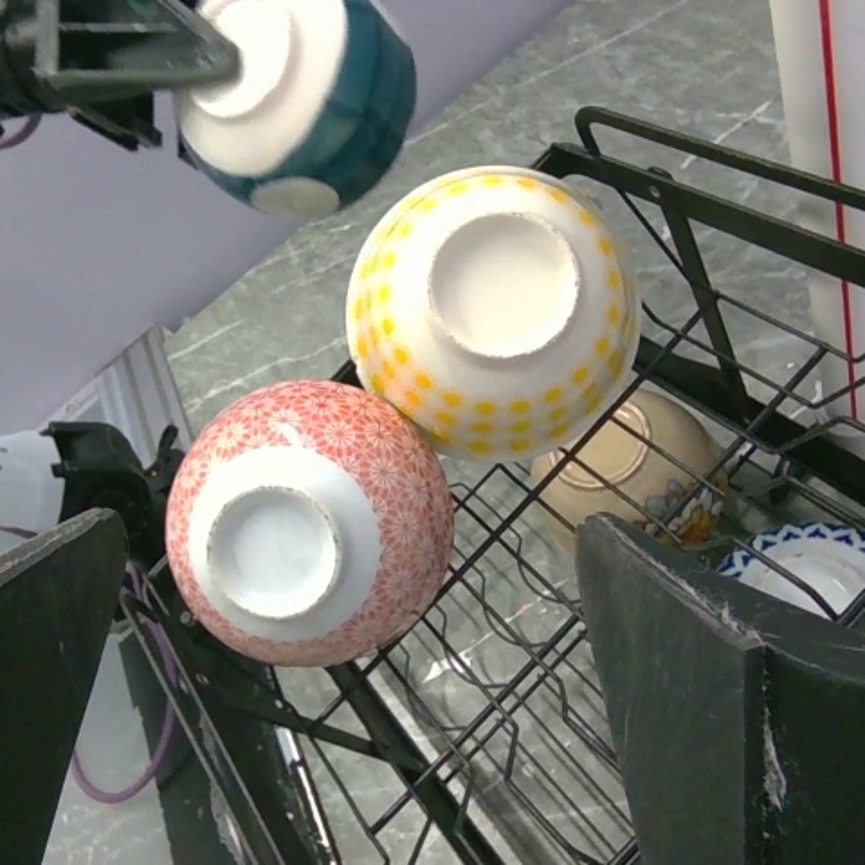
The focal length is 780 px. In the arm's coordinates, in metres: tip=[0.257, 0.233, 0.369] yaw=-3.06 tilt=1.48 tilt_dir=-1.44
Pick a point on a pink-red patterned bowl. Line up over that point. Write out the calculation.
Pink-red patterned bowl: at (310, 496)
Where the gripper would land: (705, 801)
Gap right in the picture: about -0.062 m
Gap up in the picture: about 0.061 m
Picture right, in the arm's axes = (cos(yaw), sin(yaw)) = (cos(-3.06), sin(-3.06)) = (-0.997, -0.082)
Picture up, in the arm's axes = (-sin(yaw), cos(yaw)) = (0.082, -0.997)
Move = gap right * picture right + gap up * picture up = -0.062 * (-0.997, -0.082) + 0.061 * (0.082, -0.997) = (0.067, -0.056) m
New position = tip + move = (0.257, 0.233) + (0.067, -0.056) = (0.324, 0.177) m
Length of the move = sqrt(0.067^2 + (-0.056)^2) = 0.087 m
Lined up before the move (within 0.02 m)? 0.087 >= 0.02, so no
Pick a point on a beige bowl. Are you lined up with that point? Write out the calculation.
Beige bowl: at (628, 464)
Where the gripper would land: (705, 801)
Gap right in the picture: about 0.010 m (as if seen from straight overhead; perspective puts the point's pixel left of the landing spot)
Gap up in the picture: about 0.156 m
Picture right, in the arm's axes = (cos(yaw), sin(yaw)) = (cos(-3.06), sin(-3.06)) = (-0.997, -0.082)
Picture up, in the arm's axes = (-sin(yaw), cos(yaw)) = (0.082, -0.997)
Move = gap right * picture right + gap up * picture up = 0.010 * (-0.997, -0.082) + 0.156 * (0.082, -0.997) = (0.003, -0.156) m
New position = tip + move = (0.257, 0.233) + (0.003, -0.156) = (0.260, 0.077) m
Length of the move = sqrt(0.003^2 + (-0.156)^2) = 0.156 m
Lined up (within 0.02 m)? 0.156 >= 0.02, so no
